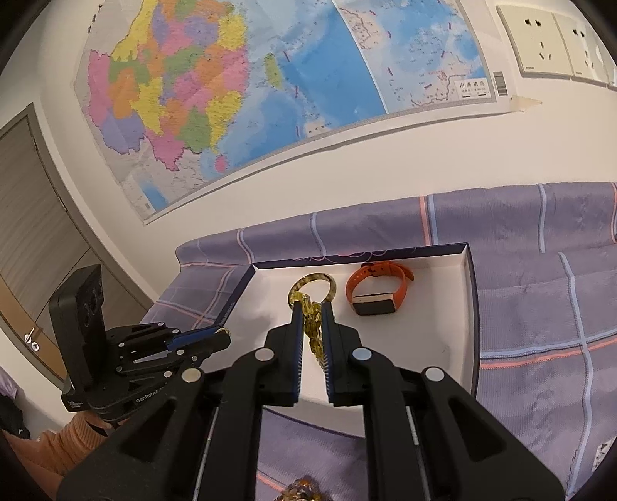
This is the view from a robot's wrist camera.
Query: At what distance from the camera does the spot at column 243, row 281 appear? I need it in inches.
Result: 13.6 inches.
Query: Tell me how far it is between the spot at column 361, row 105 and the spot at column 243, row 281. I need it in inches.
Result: 11.4 inches.
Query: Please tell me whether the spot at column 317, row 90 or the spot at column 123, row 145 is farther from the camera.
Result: The spot at column 123, row 145.
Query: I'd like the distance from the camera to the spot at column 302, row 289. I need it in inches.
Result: 12.2 inches.
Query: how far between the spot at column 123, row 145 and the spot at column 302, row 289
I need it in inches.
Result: 23.6 inches.
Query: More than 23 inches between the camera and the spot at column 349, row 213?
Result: No.
